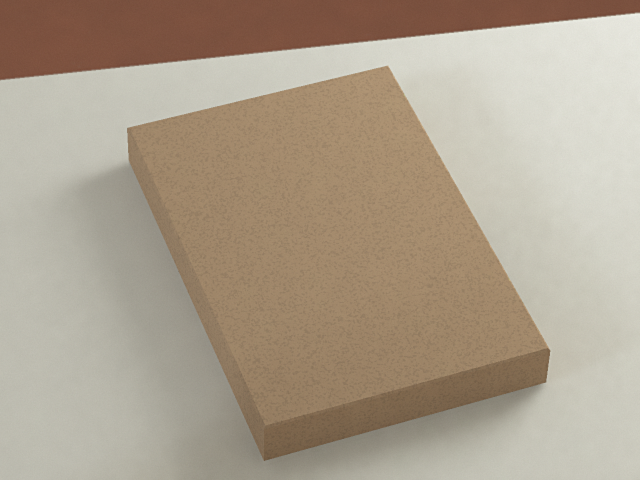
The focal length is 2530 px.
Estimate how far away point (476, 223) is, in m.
0.98
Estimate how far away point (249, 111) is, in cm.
102.3
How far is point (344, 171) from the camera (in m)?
1.00
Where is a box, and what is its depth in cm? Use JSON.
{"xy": [333, 261], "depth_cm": 96.7}
